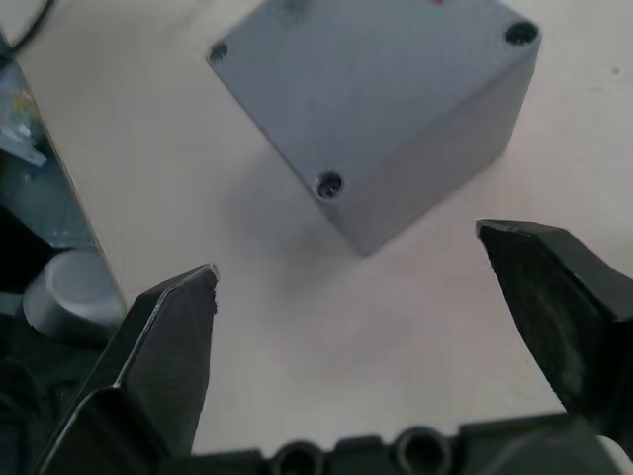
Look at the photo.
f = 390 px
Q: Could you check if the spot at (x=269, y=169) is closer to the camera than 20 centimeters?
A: Yes
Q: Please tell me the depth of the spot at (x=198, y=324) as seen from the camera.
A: 8.8 centimeters
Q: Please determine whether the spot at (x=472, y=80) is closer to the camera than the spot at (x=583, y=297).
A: No
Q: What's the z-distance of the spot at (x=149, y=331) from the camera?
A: 6.9 centimeters
